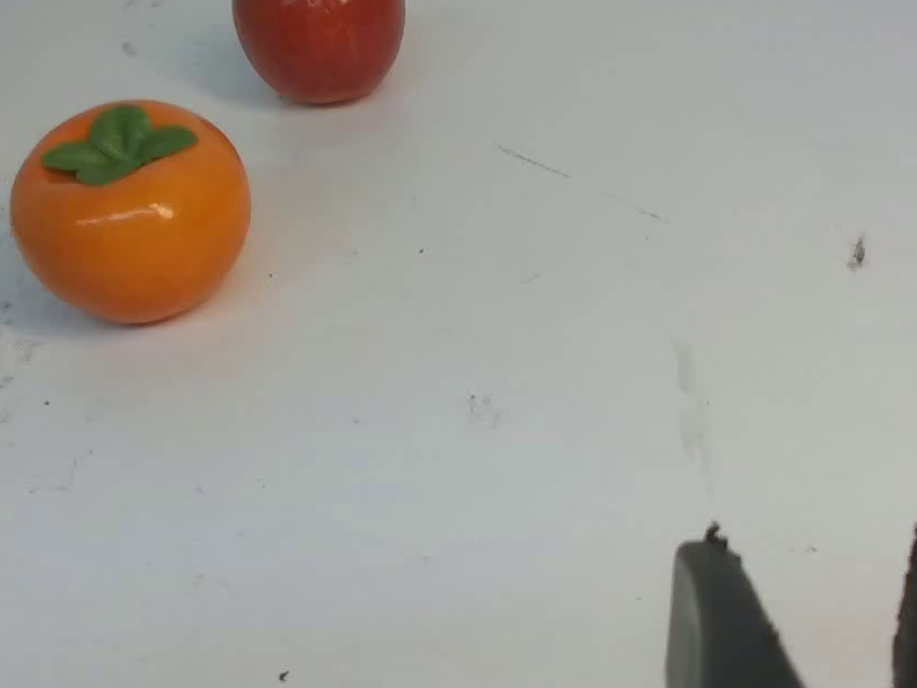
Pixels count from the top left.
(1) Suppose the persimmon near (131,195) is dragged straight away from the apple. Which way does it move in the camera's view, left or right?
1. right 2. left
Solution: 2.
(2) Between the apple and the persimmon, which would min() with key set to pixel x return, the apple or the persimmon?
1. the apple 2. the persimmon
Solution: 2.
